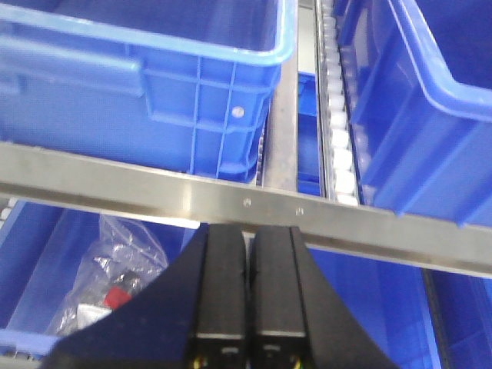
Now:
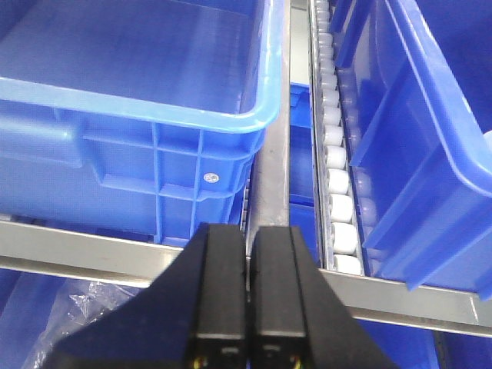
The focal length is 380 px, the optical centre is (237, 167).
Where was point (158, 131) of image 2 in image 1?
[201, 66]
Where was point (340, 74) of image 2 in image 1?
[342, 52]
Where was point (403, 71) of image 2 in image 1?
[392, 35]
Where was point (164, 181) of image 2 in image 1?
[200, 115]
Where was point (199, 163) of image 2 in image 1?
[230, 95]
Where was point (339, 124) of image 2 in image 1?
[341, 93]
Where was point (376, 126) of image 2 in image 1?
[371, 85]
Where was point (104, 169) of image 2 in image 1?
[155, 104]
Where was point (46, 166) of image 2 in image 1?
[109, 100]
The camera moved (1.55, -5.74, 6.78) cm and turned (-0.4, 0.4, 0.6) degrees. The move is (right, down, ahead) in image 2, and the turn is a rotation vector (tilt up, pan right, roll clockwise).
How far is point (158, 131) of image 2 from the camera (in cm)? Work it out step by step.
Same point in image 1: (201, 66)
Lens distortion: small
Corrected for the turn = (201, 66) rotated by (0.4, -0.4, -0.6) degrees = (197, 63)
Shift in y = 63 − 131 = -68 px
Pixels from centre = 63 − 167 = -104 px
Depth = (focal length × move down − pixels from centre × move ahead) ÷ shift = (380 × (-5.74) − (-104) × 6.78) ÷ (-68) = (-2181.2 − (-705.12)) ÷ (-68) = -1476.08 ÷ (-68) = 21.7 cm
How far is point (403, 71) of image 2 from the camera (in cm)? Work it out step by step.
Same point in image 1: (392, 35)
Lens distortion: small
Corrected for the turn = (392, 35) rotated by (0.4, -0.4, -0.6) degrees = (388, 31)
Shift in y = 31 − 71 = -40 px
Pixels from centre = 31 − 167 = -136 px
Depth = (focal length × move down − pixels from centre × move ahead) ÷ shift = (380 × (-5.74) − (-136) × 6.78) ÷ (-40) = (-2181.2 − (-922.08)) ÷ (-40) = -1259.12 ÷ (-40) = 31.5 cm
